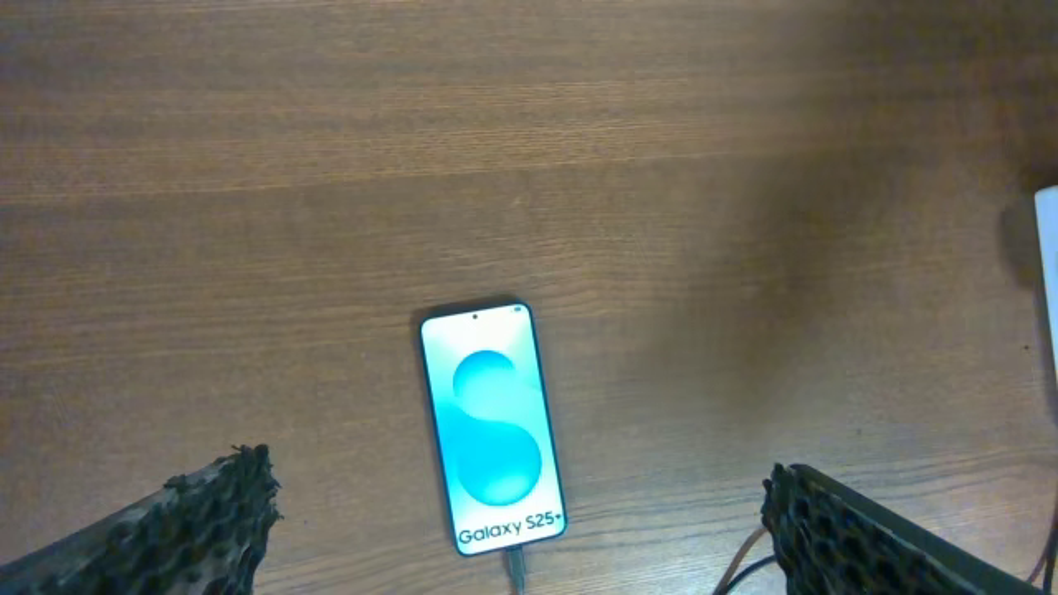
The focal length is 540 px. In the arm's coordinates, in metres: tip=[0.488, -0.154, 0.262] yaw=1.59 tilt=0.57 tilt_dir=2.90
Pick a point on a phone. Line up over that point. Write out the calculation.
Phone: at (480, 341)
Where the gripper would land: (463, 384)
Offset right in the picture ≈ 0.010 m
Offset up in the picture ≈ 0.028 m
Picture right, in the arm's axes = (cos(yaw), sin(yaw)) = (cos(1.59), sin(1.59)) = (-0.019, 1.000)
Picture up, in the arm's axes = (-sin(yaw), cos(yaw)) = (-1.000, -0.019)
Move = offset right * picture right + offset up * picture up = 0.010 * (-0.019, 1.000) + 0.028 * (-1.000, -0.019) = (-0.028, 0.009) m
Goal = tip + move = (0.488, -0.154) + (-0.028, 0.009) = (0.460, -0.145) m
Length of the move = sqrt((-0.028)^2 + 0.009^2) = 0.029 m
Already lined up (within 0.02 m)? 0.029 >= 0.02, so no
